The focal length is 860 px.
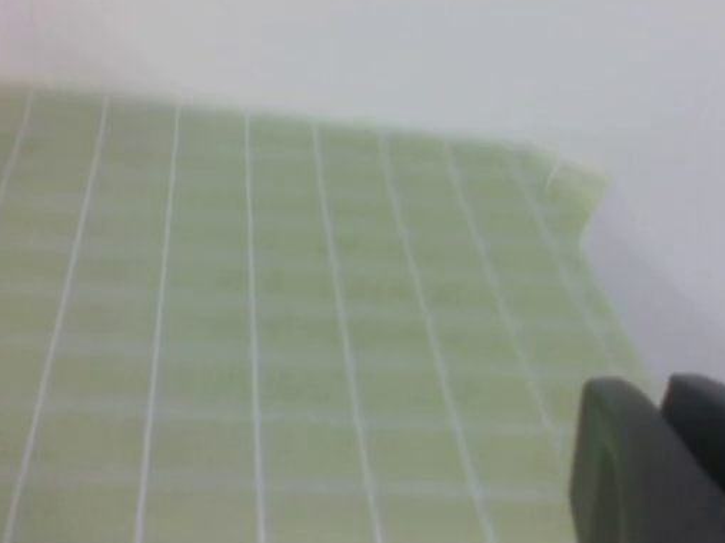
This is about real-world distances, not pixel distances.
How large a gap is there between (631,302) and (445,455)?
0.397m

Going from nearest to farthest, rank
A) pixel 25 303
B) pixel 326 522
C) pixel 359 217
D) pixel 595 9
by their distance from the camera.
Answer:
1. pixel 326 522
2. pixel 25 303
3. pixel 359 217
4. pixel 595 9

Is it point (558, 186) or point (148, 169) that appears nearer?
point (148, 169)

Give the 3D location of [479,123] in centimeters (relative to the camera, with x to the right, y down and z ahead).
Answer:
(8.6, -10.9, 64.4)

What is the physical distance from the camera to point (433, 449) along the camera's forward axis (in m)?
0.405

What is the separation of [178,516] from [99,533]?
0.031m

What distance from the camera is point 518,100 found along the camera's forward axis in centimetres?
63.4

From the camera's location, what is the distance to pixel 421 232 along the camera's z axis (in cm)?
54.8

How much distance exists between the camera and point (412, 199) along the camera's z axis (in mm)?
576

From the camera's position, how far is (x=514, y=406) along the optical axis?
1.437 feet

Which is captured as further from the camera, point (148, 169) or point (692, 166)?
point (692, 166)

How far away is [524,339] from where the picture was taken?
482 millimetres

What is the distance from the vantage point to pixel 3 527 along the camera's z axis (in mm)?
331

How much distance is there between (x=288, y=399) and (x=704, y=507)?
1.112 feet

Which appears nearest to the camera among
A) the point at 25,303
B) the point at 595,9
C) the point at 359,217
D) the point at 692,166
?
the point at 25,303

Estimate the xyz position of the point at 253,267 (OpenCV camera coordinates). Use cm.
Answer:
(-6.2, -0.2, 48.9)

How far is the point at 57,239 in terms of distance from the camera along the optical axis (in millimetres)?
477

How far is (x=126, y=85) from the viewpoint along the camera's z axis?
610 mm

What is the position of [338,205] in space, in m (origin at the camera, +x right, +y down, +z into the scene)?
(-0.016, -0.043, 0.554)

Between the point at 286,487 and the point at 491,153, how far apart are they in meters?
0.349

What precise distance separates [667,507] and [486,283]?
0.436 metres

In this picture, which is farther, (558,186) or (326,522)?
(558,186)

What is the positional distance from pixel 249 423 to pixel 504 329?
0.163 meters
